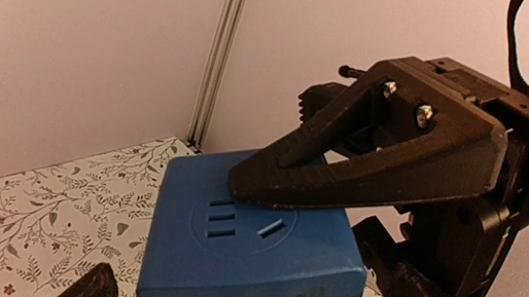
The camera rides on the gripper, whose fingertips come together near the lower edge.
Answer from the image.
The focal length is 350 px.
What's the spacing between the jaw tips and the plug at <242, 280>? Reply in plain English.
The distance from the fingertips to the plug at <242, 280> is 2cm.
